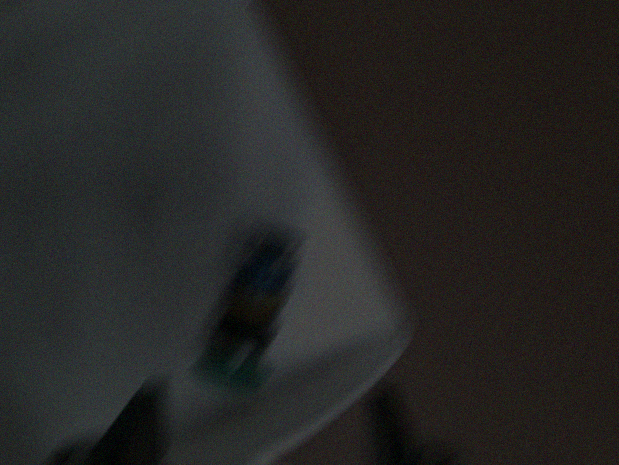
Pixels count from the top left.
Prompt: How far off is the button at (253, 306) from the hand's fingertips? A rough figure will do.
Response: Approximately 0.11 meters.

